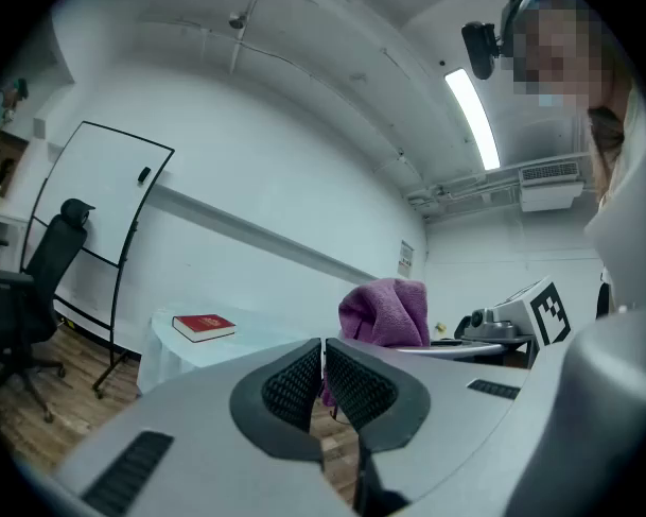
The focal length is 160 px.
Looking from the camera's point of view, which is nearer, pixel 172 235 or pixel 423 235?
pixel 172 235

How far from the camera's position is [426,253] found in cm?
285.1

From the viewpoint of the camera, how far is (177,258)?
100.8 cm

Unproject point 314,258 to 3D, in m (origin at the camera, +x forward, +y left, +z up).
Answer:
(1.682, 0.089, 0.000)

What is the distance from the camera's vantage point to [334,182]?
5.575ft

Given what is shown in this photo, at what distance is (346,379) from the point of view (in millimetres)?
78

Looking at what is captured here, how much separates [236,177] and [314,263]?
1094 millimetres

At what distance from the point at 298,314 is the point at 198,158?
1664mm

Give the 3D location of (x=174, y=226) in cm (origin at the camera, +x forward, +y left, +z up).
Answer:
(99.3, 118.5, 26.1)

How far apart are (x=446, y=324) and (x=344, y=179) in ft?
8.997

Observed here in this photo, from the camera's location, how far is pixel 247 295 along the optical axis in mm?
1303

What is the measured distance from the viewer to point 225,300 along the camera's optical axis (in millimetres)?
1198

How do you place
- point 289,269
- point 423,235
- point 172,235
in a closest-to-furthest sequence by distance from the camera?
point 172,235 < point 289,269 < point 423,235

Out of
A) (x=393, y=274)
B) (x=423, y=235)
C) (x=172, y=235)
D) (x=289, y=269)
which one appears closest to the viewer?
(x=172, y=235)

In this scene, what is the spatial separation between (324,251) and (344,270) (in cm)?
45.1

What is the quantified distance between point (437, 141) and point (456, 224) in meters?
1.639

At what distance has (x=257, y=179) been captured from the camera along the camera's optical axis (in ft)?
4.060

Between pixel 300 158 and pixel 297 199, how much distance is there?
460mm

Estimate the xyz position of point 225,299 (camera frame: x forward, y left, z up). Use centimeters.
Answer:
(119.8, 82.0, -34.7)

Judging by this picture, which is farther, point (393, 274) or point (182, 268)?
point (393, 274)

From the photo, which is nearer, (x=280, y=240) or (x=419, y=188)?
(x=280, y=240)

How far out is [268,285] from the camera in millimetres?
1412

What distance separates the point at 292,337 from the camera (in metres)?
1.017
